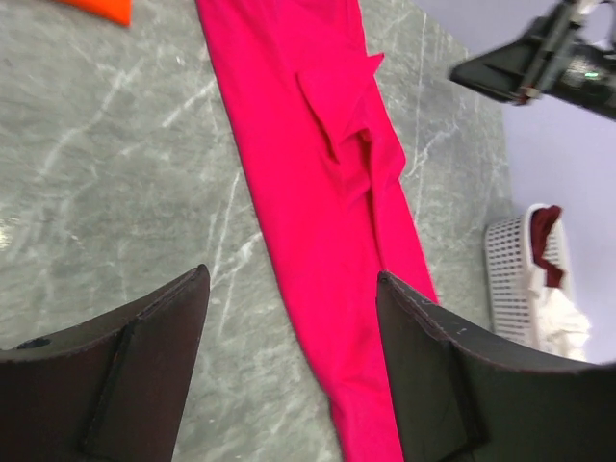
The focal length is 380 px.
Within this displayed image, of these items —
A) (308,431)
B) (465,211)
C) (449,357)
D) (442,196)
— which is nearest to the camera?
(449,357)

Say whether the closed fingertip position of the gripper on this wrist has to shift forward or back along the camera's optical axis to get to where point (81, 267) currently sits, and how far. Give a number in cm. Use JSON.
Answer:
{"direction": "forward", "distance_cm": 11.3}

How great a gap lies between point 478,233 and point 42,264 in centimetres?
67.6

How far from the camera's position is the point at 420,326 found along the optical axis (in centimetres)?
9.3

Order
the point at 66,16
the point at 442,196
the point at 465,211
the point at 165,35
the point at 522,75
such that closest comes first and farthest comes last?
the point at 66,16
the point at 165,35
the point at 522,75
the point at 442,196
the point at 465,211

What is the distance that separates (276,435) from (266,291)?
13.6 cm

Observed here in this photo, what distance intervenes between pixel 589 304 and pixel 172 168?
84.3cm

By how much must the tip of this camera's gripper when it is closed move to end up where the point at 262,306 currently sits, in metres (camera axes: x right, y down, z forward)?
(-0.036, 0.052, 0.212)

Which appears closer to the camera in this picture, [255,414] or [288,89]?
[255,414]

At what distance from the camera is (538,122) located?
84.9 cm

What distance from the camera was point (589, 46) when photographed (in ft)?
1.32

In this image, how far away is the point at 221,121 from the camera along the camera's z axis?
13.97 inches

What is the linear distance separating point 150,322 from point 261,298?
26.9cm

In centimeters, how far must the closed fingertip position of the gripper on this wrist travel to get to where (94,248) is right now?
19.0

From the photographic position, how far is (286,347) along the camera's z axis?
1.226ft

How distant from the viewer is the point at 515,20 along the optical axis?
2.317ft

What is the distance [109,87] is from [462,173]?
595 millimetres

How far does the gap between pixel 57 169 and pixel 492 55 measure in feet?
1.46

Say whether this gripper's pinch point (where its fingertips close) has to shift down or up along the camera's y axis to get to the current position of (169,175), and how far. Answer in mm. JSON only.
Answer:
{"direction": "up", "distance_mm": 66}

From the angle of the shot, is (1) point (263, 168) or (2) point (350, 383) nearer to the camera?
(1) point (263, 168)

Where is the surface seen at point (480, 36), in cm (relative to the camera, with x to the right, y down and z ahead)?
(34.9, -39.6, 74.7)

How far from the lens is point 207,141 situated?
1.124 feet

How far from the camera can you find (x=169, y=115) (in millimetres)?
321

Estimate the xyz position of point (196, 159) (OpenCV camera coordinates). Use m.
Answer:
(-0.097, -0.066, 0.333)

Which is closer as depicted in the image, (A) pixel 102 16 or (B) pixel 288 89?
(A) pixel 102 16

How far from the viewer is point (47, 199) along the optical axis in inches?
10.00

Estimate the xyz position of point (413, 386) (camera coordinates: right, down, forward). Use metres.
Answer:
(0.028, 0.040, 0.098)
